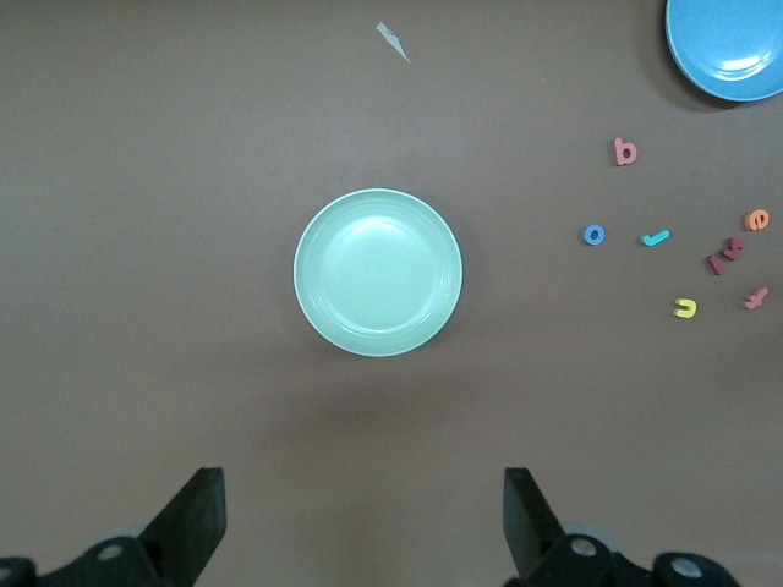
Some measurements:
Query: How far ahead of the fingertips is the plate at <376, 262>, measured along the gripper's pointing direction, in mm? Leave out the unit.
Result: 418
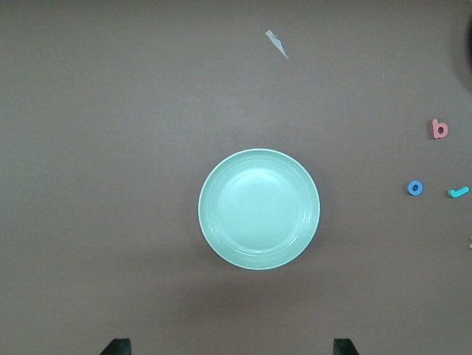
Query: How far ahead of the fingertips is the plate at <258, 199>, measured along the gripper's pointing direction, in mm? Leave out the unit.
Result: 416
